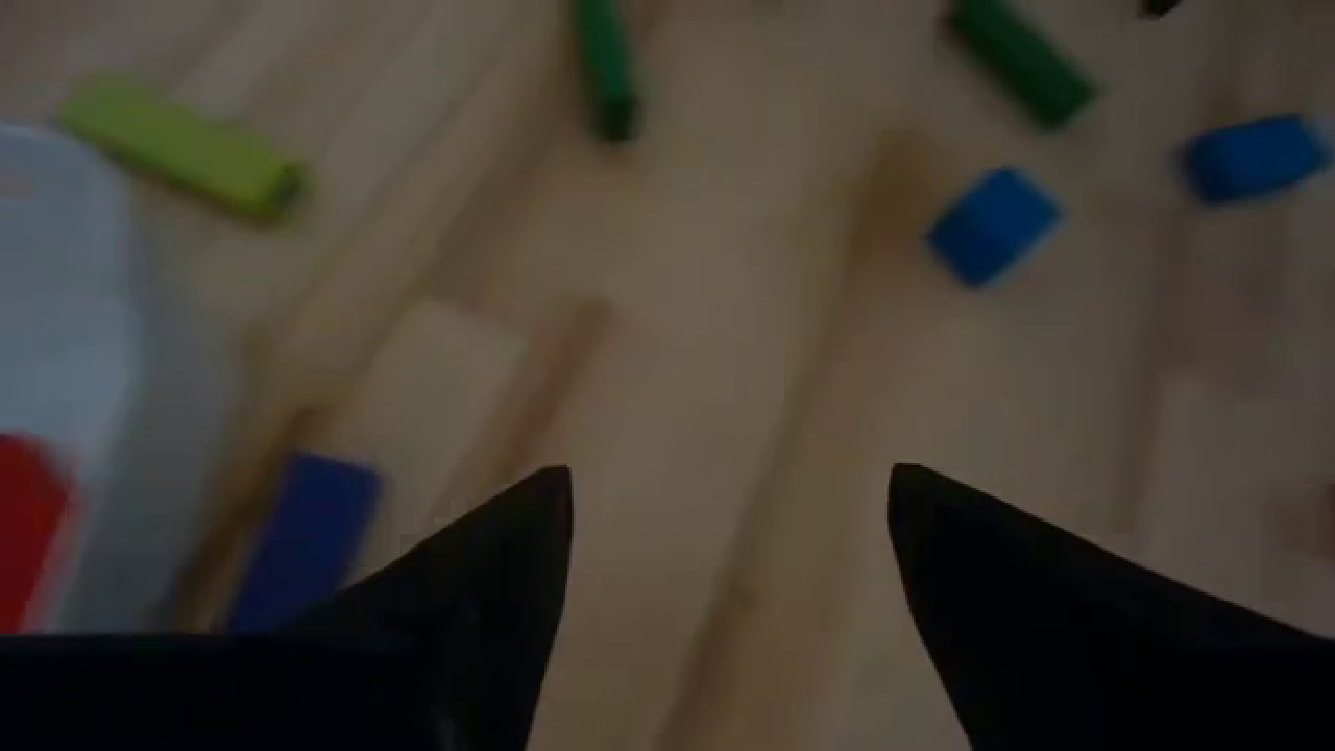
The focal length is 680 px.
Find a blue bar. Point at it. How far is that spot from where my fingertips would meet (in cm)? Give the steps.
Where the fingertips would meet: pixel (734, 500), depth: about 11.0 cm
Blue bar: pixel (303, 541), depth: about 19.2 cm
Ahead = object depth - fingertip depth = 19.2 - 11.0 = 8.2 cm
Right of the fingertips: about -11.6 cm
Down from the fingertips: about 2.7 cm
Straight-line distance = sqrt(ahead^2 + right^2 + down^2) = sqrt(8.2^2 + (-11.6)^2 + 2.7^2) = 14.5 cm
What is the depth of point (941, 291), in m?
0.268
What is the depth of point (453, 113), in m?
0.259
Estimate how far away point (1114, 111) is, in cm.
31.6
